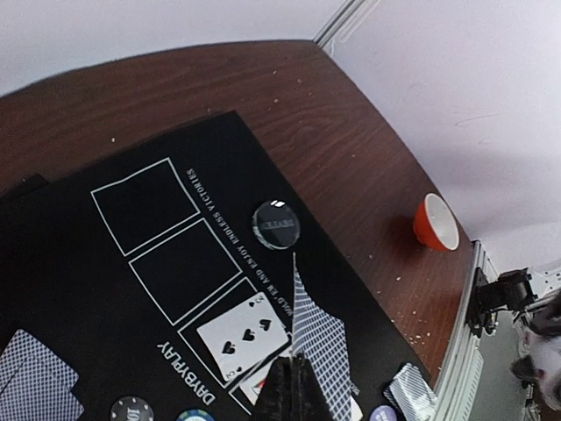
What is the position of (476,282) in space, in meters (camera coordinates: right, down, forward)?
(0.450, 0.152, 0.599)

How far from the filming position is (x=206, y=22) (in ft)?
1.318

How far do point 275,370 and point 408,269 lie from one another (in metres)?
0.452

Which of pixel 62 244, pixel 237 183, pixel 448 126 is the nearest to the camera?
pixel 62 244

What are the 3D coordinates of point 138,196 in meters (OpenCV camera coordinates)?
(-0.151, -0.023, 0.270)

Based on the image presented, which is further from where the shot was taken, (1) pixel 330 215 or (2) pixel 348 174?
(2) pixel 348 174

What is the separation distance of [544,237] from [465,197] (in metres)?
0.263

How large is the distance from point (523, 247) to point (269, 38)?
0.847 metres

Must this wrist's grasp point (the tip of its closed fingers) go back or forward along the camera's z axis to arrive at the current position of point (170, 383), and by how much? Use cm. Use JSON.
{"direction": "forward", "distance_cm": 12.3}

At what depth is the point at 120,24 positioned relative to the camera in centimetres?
28.7

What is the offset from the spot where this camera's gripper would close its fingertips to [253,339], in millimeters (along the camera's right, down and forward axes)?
(-36, 67, 182)

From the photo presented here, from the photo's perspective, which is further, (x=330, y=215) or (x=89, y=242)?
(x=330, y=215)

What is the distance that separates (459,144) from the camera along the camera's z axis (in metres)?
0.652

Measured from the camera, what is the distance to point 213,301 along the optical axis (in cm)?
27.4

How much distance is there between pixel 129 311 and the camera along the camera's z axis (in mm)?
223

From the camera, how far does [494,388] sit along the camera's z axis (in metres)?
0.500

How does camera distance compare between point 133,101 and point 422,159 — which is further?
point 422,159

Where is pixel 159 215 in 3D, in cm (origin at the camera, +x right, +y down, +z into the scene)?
(-12.9, -0.4, 27.7)

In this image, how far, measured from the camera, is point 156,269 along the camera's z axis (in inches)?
10.00

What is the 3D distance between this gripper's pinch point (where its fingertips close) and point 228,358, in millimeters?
186

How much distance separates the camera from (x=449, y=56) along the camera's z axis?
1.860ft

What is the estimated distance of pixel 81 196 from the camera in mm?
232

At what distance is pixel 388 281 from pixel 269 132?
0.291m

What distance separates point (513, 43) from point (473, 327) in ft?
2.123

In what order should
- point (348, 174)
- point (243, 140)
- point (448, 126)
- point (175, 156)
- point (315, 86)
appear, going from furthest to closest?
point (448, 126)
point (315, 86)
point (348, 174)
point (243, 140)
point (175, 156)

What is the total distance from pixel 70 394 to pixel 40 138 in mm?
254

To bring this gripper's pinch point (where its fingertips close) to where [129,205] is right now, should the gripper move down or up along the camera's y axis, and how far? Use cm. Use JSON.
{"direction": "up", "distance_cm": 6.6}
